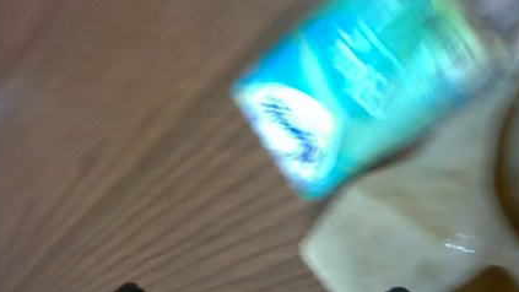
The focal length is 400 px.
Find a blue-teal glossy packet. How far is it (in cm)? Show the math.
Pixel: (383, 61)
Edge pixels: (316, 11), (415, 138)
Span in pixels = sqrt((415 - 316)^2 + (138 - 11)^2) = 161 px
Actual span: about 5.0 cm
Depth = focal length * actual span / span in pixels = 400 * 5.0 / 161 = 12.4 cm
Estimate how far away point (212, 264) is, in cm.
21.0
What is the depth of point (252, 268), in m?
0.197
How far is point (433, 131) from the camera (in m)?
0.137
